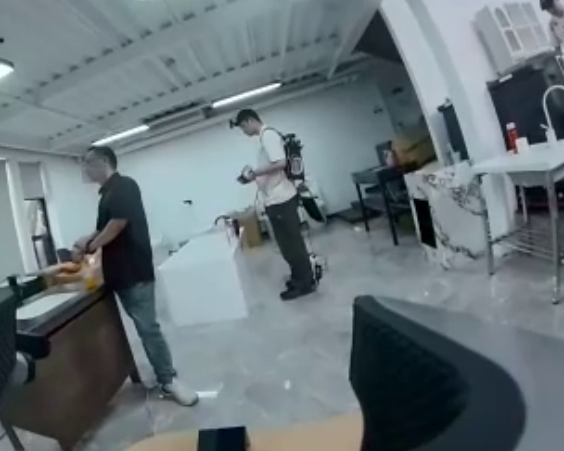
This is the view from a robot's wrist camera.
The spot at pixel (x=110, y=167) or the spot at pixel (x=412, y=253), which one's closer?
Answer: The spot at pixel (x=110, y=167).
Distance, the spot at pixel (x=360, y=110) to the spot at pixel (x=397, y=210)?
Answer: Roughly 2.34 m.
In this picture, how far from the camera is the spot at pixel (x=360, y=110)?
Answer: Roughly 4.95 m.
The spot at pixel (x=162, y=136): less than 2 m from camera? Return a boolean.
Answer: False
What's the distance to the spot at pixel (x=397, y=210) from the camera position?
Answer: Roughly 3.51 m.
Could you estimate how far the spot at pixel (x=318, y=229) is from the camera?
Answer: Roughly 5.13 m.
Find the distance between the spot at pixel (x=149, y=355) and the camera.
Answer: Roughly 1.45 m.
